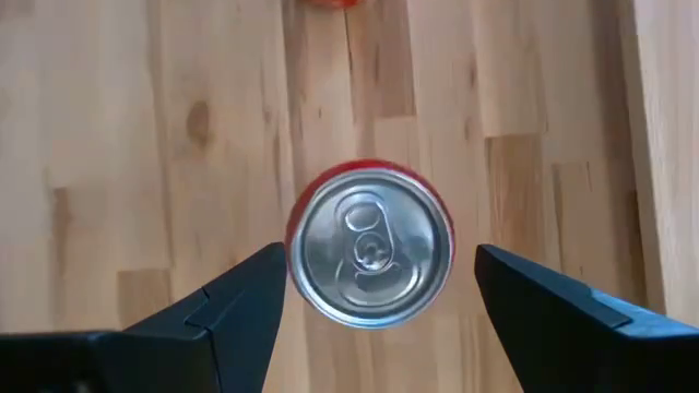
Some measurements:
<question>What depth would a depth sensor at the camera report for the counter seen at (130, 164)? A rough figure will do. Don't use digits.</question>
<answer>two hundred fifty-one millimetres</answer>
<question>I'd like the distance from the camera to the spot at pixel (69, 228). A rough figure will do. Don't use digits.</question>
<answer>two hundred fifty-three millimetres</answer>
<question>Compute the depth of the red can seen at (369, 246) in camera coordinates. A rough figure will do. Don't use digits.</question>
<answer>one hundred eighteen millimetres</answer>
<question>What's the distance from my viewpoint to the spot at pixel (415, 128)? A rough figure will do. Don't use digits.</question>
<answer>two hundred forty-three millimetres</answer>
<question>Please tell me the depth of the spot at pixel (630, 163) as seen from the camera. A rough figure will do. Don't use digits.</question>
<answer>two hundred thirty-seven millimetres</answer>
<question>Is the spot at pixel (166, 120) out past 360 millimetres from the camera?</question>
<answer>no</answer>
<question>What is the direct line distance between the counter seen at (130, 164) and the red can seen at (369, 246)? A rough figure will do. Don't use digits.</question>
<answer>two hundred seventeen millimetres</answer>
